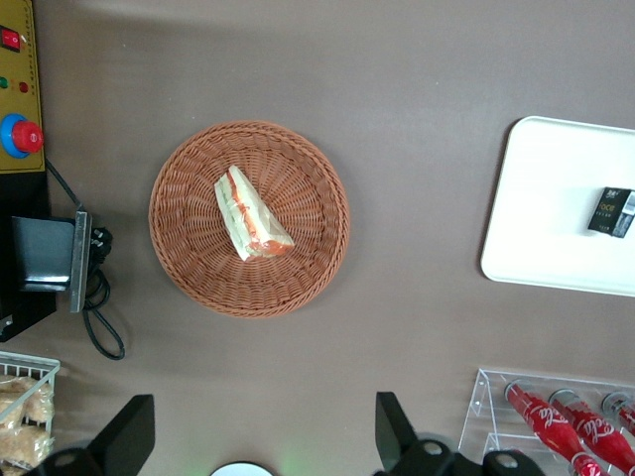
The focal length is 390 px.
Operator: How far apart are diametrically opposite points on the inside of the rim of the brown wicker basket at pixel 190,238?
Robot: 275 mm.
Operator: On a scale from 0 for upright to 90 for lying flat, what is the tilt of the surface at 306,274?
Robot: 41 deg.
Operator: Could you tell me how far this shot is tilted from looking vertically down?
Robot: 12 deg.
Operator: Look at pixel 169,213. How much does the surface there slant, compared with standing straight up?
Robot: 35 deg.
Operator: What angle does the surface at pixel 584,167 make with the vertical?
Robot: 90 deg.
